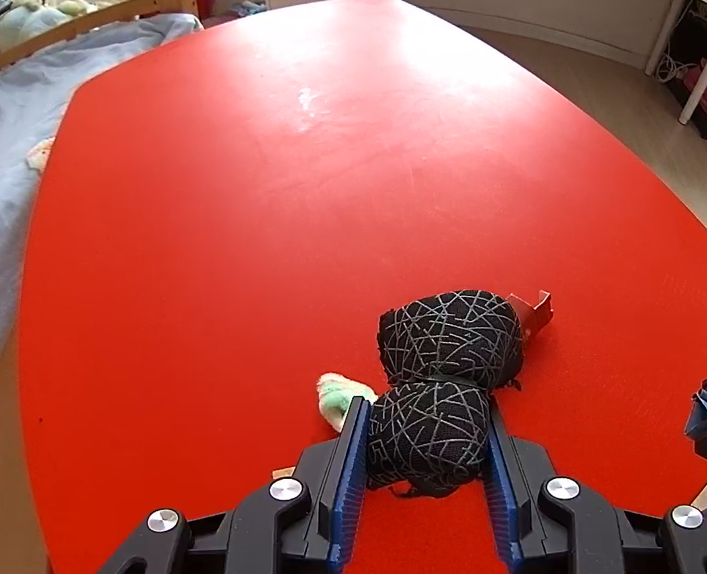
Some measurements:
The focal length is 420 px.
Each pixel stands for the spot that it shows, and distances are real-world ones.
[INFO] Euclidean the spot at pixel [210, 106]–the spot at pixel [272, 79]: 2.8 inches.
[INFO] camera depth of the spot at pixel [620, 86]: 53.8 inches.
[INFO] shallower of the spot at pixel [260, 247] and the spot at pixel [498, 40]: The spot at pixel [260, 247].
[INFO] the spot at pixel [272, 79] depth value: 15.2 inches.
